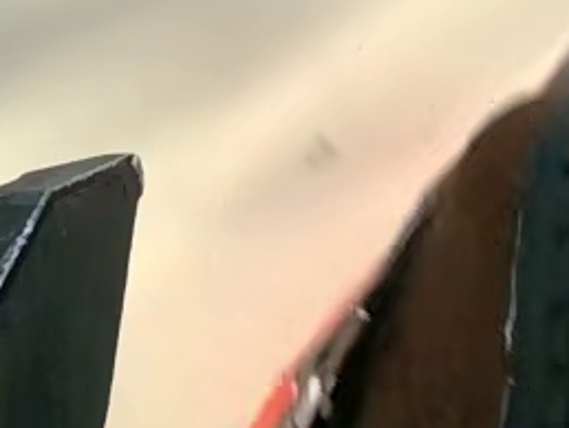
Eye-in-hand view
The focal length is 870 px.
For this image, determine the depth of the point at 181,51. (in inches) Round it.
Around 11 in.

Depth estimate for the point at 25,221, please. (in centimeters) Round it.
The camera is 7 cm from the point at 25,221.

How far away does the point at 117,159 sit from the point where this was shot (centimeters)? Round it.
Its depth is about 10 cm.

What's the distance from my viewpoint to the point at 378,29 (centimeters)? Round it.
Close to 28 cm.

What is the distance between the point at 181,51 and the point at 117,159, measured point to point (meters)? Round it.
Close to 0.18 m.

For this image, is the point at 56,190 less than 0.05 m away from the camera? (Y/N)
N

